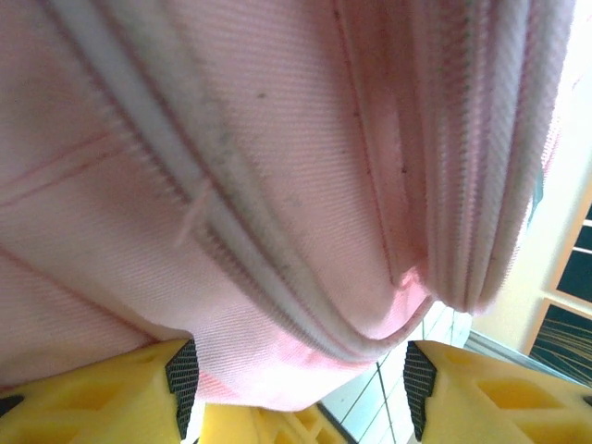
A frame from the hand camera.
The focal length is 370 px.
Q: From the camera's point of view, which is nearer: pixel <517, 336> or pixel <135, 426>?
A: pixel <135, 426>
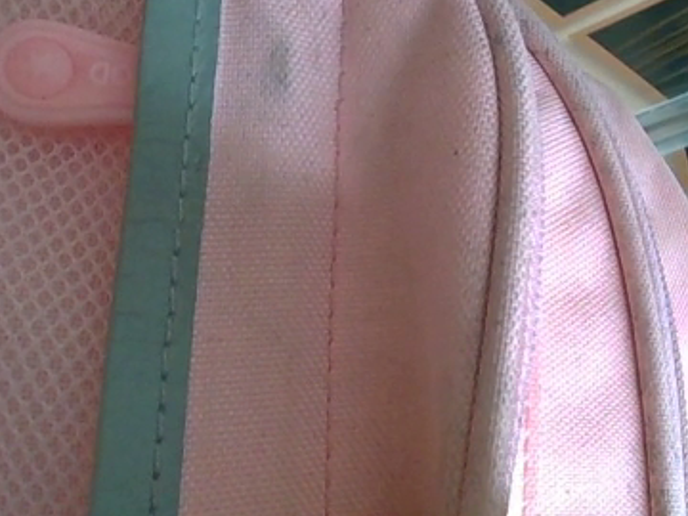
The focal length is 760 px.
Q: From the camera's point of view, which is nearer: pixel <631, 107> or pixel <344, 44>?
A: pixel <344, 44>
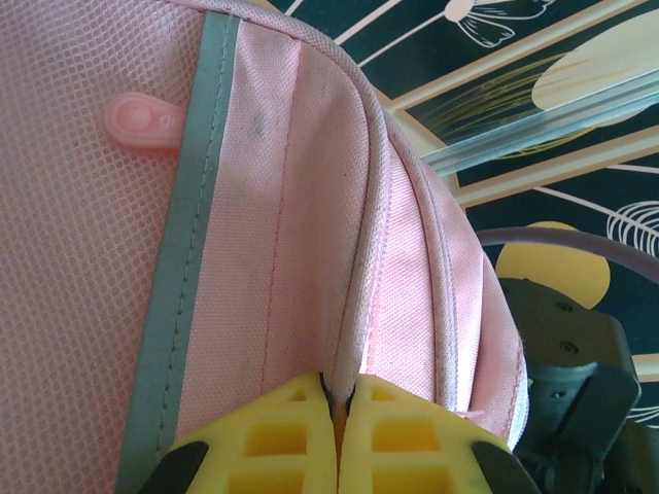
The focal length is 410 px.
Q: From the camera's point of view, which is nearer: pixel <262, 199> or pixel <393, 59>?
A: pixel <262, 199>
